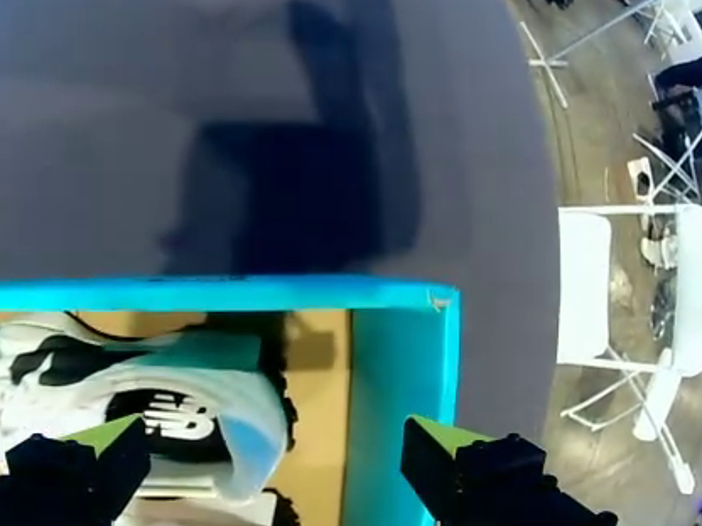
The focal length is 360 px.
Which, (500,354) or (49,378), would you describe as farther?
(500,354)

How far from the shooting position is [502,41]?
1.094 ft

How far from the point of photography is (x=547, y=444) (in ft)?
4.399

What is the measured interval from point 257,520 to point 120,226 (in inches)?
9.92

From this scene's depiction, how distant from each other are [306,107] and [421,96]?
0.107 metres

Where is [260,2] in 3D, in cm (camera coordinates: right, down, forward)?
(-6.8, -24.5, 26.0)

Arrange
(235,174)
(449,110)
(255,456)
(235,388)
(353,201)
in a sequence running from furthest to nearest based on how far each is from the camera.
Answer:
(449,110)
(353,201)
(235,174)
(235,388)
(255,456)

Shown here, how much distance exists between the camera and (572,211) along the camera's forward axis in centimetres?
81.4

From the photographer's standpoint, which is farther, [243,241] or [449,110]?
[449,110]

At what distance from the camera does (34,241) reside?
0.668 feet

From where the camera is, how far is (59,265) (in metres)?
0.211

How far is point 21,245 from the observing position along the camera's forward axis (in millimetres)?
199

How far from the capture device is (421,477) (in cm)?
9.0

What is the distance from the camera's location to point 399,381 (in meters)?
0.179

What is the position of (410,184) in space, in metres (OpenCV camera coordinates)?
(0.051, -0.065, 0.290)

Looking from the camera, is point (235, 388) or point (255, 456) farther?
point (235, 388)

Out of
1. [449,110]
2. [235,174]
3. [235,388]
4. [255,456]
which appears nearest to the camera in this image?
[255,456]

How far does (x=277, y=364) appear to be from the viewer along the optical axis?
251 millimetres

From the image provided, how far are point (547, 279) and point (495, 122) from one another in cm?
16.3

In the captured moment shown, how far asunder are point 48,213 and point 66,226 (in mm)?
24

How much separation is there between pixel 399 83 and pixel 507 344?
25.8 cm

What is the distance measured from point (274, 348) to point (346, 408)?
77 mm

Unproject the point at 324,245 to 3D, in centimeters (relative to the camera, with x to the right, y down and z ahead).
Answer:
(-2.0, -1.3, 26.9)
